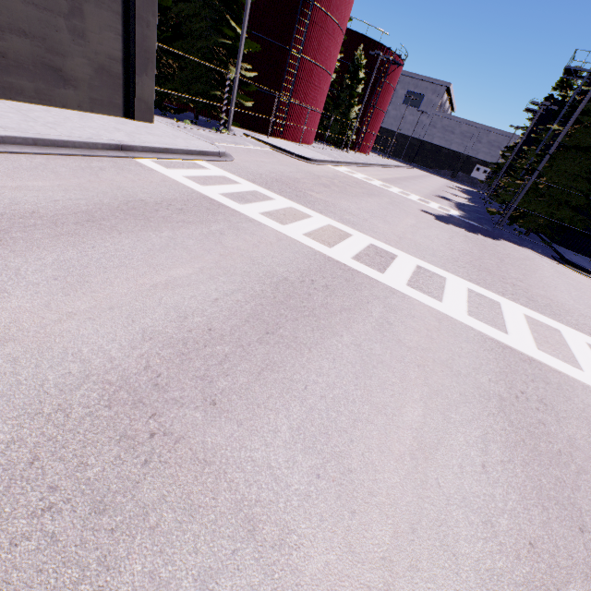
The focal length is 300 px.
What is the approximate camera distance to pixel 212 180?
9.30 metres

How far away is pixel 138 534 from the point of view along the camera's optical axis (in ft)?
6.27

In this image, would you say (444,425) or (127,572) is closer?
(127,572)

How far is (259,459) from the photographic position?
253 centimetres

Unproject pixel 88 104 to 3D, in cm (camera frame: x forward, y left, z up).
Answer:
(1091, 766, 704)

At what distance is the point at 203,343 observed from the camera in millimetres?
3445

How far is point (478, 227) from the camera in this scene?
17328mm

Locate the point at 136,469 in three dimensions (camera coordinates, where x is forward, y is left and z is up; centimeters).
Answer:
(220, 119, -130)

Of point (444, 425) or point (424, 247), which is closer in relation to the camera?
point (444, 425)

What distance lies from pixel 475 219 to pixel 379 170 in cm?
1420

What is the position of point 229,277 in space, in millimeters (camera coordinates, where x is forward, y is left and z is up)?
(4816, 1076, 293)

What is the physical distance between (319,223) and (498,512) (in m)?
7.46

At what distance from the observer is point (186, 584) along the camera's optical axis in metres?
1.79

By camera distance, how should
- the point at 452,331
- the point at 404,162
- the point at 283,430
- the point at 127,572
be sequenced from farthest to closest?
the point at 404,162 > the point at 452,331 > the point at 283,430 > the point at 127,572

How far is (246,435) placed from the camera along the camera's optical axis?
8.77 ft

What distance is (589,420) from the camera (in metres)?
4.40

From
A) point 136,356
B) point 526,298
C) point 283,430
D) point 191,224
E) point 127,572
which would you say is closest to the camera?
point 127,572

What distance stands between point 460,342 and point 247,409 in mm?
4145

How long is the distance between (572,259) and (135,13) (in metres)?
22.3

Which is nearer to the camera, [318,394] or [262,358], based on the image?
[318,394]

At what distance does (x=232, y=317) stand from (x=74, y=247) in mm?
2548

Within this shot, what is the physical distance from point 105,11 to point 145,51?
1.55 meters

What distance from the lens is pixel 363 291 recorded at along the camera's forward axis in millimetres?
5824
